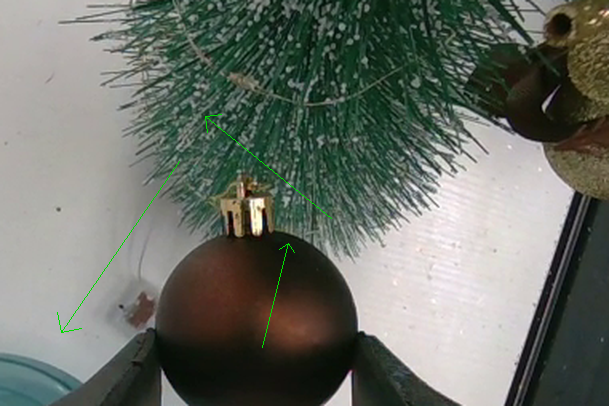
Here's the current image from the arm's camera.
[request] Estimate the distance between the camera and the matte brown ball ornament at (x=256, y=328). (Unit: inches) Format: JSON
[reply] {"answer_in": 5.1}
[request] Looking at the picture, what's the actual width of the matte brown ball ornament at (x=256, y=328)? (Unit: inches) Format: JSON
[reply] {"answer_in": 1.8}
